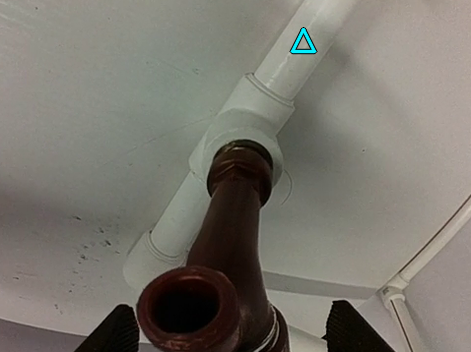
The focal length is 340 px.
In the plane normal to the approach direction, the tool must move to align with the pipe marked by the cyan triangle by 3.4 cm to the right and 6.4 cm up.
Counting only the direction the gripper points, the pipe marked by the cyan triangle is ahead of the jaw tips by 10.9 cm.
